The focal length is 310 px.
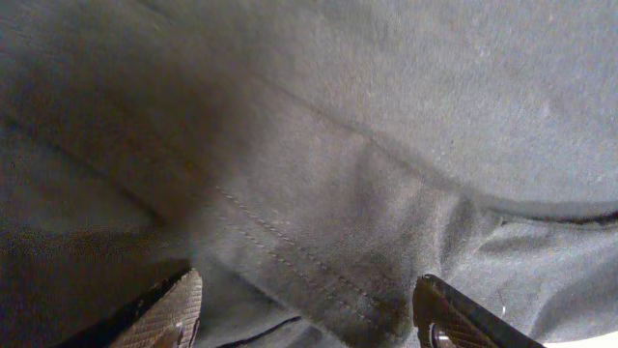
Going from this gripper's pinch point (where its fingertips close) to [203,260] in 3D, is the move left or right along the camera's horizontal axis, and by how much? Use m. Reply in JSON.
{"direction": "left", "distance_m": 0.036}

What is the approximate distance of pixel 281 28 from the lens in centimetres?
10.4

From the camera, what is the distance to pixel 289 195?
118 mm

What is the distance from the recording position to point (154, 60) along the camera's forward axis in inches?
3.78

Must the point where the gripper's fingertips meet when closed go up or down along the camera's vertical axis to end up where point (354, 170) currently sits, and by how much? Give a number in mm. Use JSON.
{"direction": "up", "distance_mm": 35}

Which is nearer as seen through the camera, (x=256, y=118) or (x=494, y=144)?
(x=256, y=118)

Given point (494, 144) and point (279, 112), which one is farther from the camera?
point (494, 144)

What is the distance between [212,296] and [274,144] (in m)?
0.059

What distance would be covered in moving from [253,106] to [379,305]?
0.278ft

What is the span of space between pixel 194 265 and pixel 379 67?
9.8 cm

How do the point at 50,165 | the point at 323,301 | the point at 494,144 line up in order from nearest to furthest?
the point at 50,165, the point at 323,301, the point at 494,144

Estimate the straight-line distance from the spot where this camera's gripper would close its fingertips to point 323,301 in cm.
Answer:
2.3

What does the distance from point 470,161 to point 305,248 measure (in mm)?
84

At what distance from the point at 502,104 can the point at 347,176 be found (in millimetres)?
78

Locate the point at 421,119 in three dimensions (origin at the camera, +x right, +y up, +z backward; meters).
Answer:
(0.045, 0.022, -0.127)

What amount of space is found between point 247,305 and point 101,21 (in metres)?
0.102

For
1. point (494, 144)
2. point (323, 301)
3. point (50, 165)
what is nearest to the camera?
point (50, 165)

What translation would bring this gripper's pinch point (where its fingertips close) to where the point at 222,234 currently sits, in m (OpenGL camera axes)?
(-0.030, 0.013, -0.014)

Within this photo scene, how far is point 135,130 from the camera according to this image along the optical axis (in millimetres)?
98

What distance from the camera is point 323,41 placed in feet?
0.356

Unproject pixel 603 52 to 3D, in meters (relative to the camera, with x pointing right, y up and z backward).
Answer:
(0.135, 0.056, -0.144)

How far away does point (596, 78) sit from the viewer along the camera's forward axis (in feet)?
0.481

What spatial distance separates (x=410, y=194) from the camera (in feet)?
0.424

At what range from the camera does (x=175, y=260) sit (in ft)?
0.352

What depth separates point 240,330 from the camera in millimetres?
113

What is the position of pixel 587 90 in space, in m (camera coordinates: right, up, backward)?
(0.132, 0.040, -0.147)

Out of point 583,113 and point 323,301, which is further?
point 583,113
